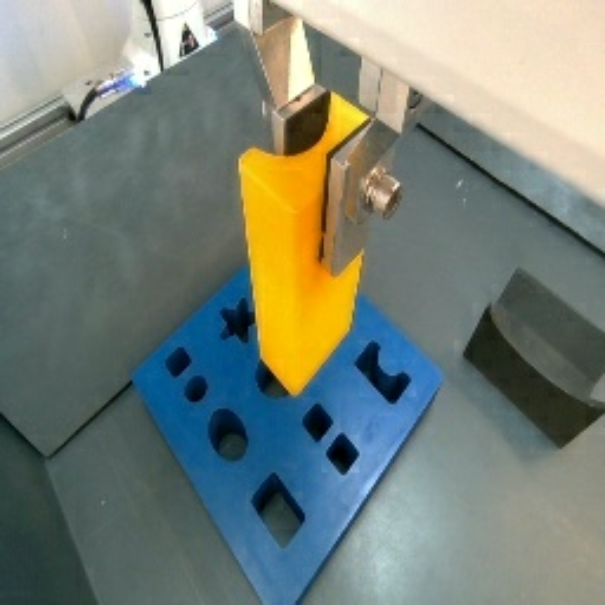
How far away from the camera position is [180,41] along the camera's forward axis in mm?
561

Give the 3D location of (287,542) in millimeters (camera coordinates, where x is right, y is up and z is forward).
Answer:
(-8, -169, 349)

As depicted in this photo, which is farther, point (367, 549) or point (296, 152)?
point (367, 549)

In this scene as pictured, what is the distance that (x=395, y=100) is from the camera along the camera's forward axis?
0.10 meters

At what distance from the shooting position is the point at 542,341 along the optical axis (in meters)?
0.43

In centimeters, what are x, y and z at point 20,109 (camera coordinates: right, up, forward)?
(-44.3, 23.6, 59.0)

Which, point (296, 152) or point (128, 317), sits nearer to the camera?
point (296, 152)

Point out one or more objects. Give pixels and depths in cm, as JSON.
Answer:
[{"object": "blue board", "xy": [176, 407], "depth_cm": 36.4}]

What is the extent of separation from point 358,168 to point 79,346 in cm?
38.2

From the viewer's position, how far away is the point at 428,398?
361 millimetres

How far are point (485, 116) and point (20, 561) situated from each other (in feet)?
1.25

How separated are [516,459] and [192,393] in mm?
339

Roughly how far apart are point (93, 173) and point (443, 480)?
43.1 centimetres

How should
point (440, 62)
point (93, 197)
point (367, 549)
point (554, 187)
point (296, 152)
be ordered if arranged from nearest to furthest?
point (440, 62), point (296, 152), point (367, 549), point (93, 197), point (554, 187)

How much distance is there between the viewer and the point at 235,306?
41.5 cm

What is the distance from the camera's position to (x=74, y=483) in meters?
0.38

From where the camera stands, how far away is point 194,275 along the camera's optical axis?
1.503 feet

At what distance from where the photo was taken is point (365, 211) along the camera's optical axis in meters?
0.12
